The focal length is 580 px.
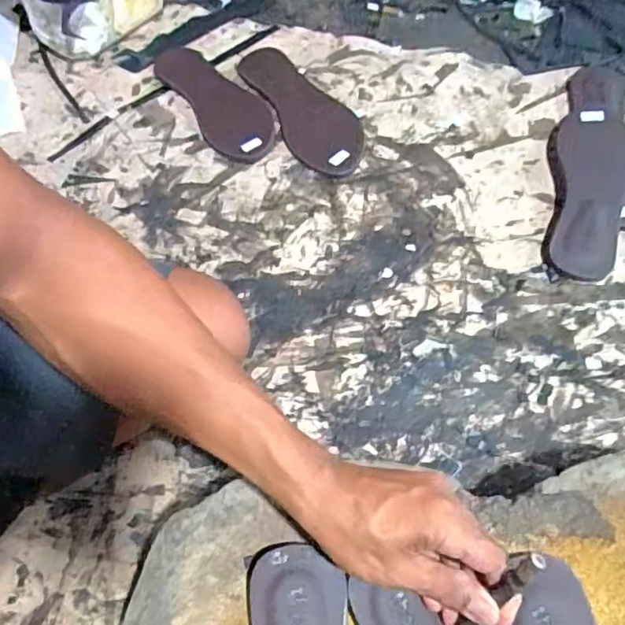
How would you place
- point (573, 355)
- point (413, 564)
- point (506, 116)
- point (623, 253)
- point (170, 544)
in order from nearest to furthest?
point (413, 564) → point (170, 544) → point (573, 355) → point (623, 253) → point (506, 116)

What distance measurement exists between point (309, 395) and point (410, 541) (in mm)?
223

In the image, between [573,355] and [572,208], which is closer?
[573,355]

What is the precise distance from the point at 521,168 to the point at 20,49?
28.32 inches

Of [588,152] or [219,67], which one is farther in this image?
[219,67]

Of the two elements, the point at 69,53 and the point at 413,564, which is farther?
the point at 69,53

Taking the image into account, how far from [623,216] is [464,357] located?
24.8 centimetres

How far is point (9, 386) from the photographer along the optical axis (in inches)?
16.25

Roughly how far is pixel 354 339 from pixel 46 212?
13.02 inches

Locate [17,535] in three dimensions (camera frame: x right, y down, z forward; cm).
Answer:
(-25.3, 19.1, 50.0)

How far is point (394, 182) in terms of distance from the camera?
2.224 ft

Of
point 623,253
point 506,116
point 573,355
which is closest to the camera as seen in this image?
point 573,355

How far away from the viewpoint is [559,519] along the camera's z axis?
15.99 inches

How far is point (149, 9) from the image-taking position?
33.44 inches

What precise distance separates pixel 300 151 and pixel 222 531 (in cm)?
45.6

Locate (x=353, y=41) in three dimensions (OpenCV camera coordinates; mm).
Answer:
(56, -373, 802)

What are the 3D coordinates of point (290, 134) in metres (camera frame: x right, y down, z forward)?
(-0.028, -0.221, 0.725)

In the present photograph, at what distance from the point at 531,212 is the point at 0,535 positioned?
0.611 metres

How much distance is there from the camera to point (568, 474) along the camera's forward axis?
41.5 cm

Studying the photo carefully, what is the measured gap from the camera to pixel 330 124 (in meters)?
0.730

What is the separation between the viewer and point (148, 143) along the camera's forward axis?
0.731m

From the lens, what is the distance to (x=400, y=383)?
1.803 ft

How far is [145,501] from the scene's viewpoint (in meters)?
0.512
